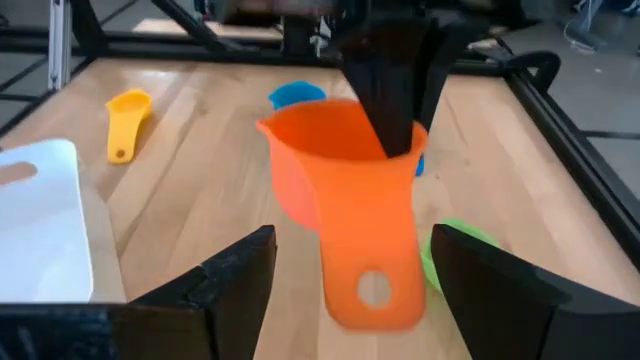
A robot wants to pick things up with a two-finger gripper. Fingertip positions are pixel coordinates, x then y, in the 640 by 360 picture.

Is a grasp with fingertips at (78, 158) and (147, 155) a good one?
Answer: No

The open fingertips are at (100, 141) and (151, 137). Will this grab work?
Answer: Yes

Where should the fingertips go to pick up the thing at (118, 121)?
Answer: [[103, 128], [152, 126]]

